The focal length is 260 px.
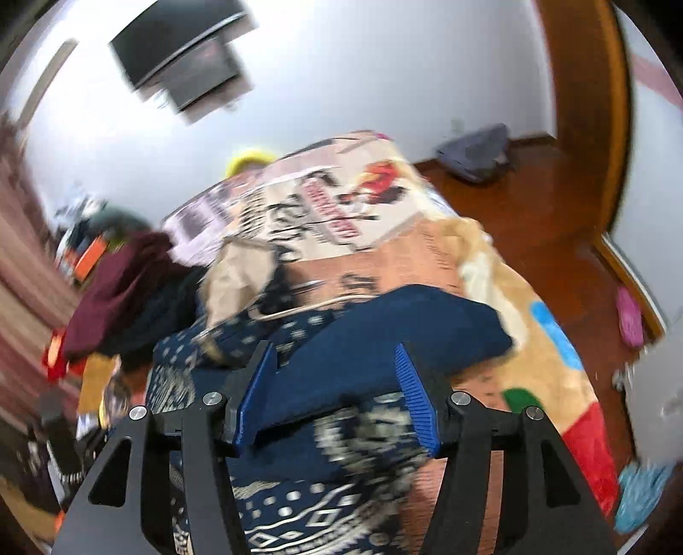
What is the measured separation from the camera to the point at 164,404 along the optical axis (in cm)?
32.0

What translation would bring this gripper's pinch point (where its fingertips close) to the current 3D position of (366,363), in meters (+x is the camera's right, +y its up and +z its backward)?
(0.026, -0.027, -0.075)

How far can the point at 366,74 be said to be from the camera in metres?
1.032

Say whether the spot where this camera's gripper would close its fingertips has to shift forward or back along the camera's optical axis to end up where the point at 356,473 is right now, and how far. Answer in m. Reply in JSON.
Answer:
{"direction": "forward", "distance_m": 0.023}

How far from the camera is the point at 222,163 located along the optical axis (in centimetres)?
131.1

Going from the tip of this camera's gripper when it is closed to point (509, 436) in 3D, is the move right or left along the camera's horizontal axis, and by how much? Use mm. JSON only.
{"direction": "right", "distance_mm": 55}

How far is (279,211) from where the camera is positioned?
618 mm

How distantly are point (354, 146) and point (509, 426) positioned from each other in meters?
0.748

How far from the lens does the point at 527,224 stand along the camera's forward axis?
0.952m

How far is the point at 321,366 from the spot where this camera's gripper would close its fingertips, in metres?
0.091

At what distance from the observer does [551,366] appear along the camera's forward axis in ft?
0.588

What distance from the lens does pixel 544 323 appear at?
222 mm

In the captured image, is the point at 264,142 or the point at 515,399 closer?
the point at 515,399

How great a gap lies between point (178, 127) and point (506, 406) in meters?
1.690

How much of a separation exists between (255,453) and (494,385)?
21.9cm

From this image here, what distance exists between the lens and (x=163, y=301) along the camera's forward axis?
398 millimetres

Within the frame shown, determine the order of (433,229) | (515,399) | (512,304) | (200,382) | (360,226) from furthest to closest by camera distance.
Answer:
(360,226) > (433,229) > (200,382) > (512,304) > (515,399)

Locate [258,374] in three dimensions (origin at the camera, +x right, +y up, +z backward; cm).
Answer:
(-2.8, -3.4, -9.3)

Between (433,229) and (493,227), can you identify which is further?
(493,227)

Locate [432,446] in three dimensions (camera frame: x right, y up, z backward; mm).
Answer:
(29, -48, -63)

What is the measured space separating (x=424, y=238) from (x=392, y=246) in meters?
0.052

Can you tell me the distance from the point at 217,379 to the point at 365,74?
145.1 centimetres

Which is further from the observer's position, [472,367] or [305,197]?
[305,197]

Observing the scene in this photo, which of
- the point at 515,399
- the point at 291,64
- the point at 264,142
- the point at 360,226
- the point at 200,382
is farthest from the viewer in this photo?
the point at 264,142

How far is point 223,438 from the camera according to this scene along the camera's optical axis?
0.063 meters

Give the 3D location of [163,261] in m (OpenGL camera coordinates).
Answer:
(-0.302, 0.042, -0.398)

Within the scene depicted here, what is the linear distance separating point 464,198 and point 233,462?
142.2cm
